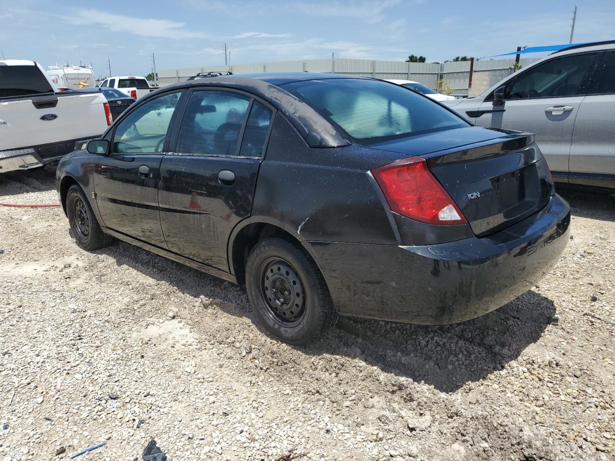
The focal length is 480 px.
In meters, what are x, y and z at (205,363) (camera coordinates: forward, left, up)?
(2.94, 0.63, -0.82)

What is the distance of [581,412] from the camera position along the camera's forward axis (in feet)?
7.80

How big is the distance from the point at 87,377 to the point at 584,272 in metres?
3.79

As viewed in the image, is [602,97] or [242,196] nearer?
[242,196]

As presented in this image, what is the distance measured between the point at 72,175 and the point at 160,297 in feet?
5.73

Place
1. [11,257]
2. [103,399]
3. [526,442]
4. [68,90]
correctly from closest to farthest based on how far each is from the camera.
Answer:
[526,442] < [103,399] < [11,257] < [68,90]

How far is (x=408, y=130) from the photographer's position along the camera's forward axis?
294cm

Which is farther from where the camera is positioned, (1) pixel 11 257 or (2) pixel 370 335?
(1) pixel 11 257

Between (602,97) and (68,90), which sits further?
(68,90)

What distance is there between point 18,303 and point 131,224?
1044 millimetres

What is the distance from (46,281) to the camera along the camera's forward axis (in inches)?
165

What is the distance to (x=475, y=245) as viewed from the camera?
2.36 m

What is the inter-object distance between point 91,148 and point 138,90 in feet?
68.3

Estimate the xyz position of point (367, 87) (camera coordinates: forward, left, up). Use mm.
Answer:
(3391, -429, 1020)

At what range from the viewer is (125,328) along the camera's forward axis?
3.36 m

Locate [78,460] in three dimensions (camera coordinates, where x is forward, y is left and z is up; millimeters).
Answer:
(2230, 1071, -1078)

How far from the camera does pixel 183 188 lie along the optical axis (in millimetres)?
3373

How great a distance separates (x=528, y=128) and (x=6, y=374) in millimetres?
5732

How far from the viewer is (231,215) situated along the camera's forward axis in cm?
304

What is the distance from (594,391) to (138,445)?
235 centimetres

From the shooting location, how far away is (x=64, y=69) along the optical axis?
32.2m

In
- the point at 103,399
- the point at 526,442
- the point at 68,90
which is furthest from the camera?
the point at 68,90

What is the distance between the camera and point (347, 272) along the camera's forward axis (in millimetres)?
2527
